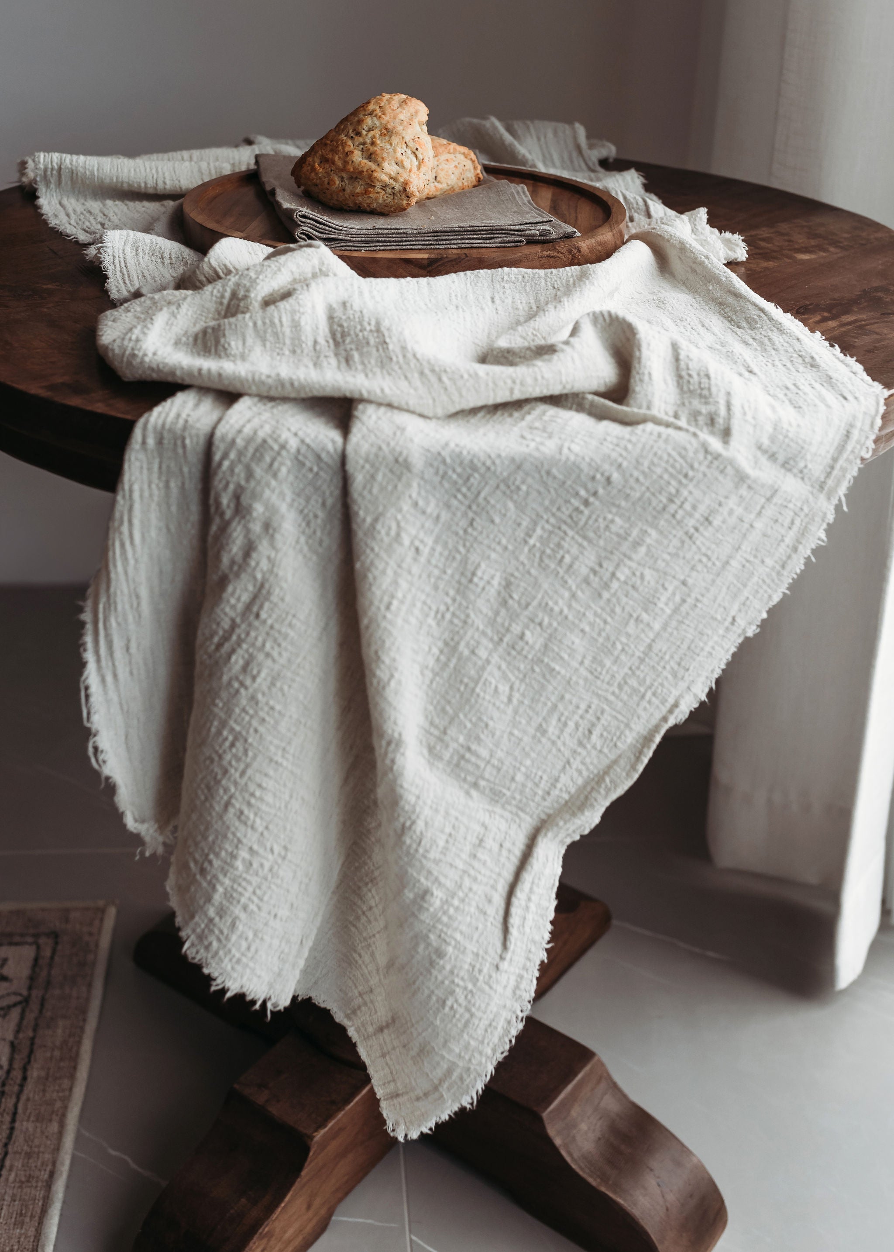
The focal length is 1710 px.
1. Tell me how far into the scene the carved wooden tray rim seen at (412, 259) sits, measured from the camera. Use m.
1.32
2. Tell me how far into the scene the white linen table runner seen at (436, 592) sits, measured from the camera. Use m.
1.13
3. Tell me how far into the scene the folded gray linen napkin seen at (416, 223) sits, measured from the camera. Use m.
1.36
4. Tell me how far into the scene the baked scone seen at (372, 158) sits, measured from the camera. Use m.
1.37
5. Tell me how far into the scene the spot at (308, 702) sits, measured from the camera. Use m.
1.16
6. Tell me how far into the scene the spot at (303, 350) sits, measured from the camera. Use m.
1.15
